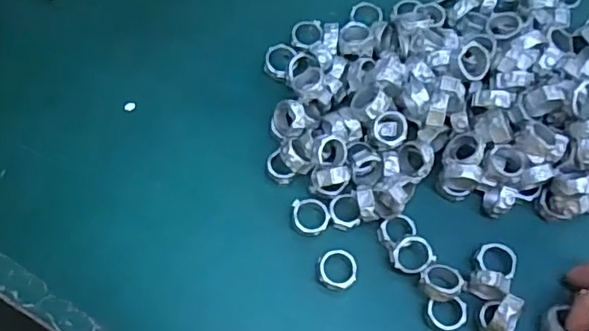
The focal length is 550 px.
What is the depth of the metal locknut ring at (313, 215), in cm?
33.0
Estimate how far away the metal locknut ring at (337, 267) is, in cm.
32.1
